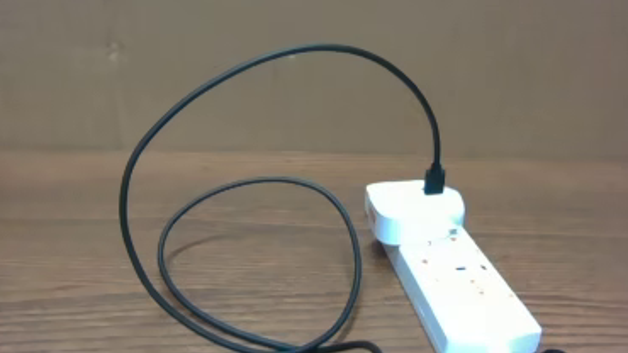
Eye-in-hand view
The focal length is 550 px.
What's the camera depth reading for the surface at 272,343? A rough figure will do. Spell it out. -> Three hundred fifty-one millimetres
what is distance between the surface at 308,331 and the surface at 116,314
A rough figure will do. Spell it out. -> One hundred thirty-two millimetres
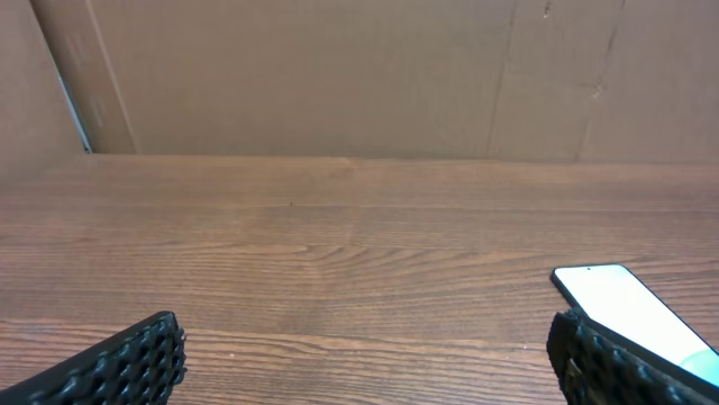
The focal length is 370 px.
What's the camera depth reading for the surface at 110,37? A rough figure will do. Spell it out. -> Five hundred seventy-eight millimetres
what is distance between the surface at 152,281 and the surface at 349,42
A rough figure will do. Spell it out. -> Four hundred nine millimetres
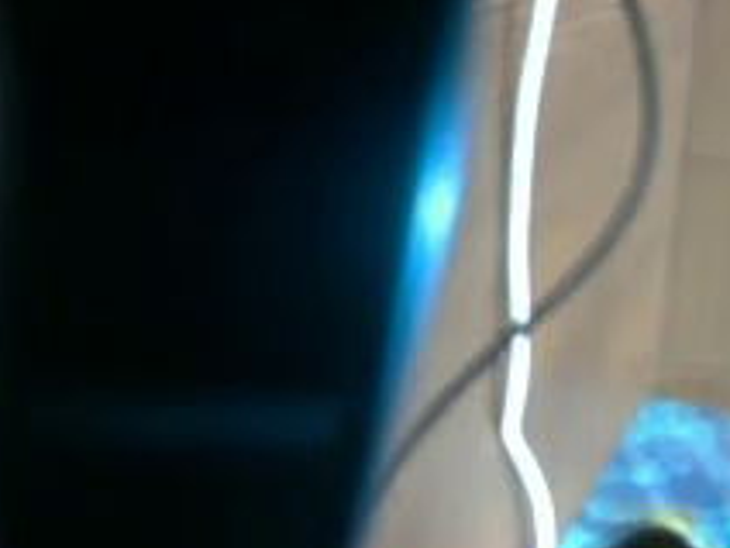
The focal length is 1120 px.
What's the camera depth reading for the surface at 590,101? A rough figure will do. Spell it out. -> Six hundred sixty-six millimetres
what is distance between the surface at 576,353 and the surface at 590,101
A rough figure will do. Spell it out. -> One hundred sixty-eight millimetres
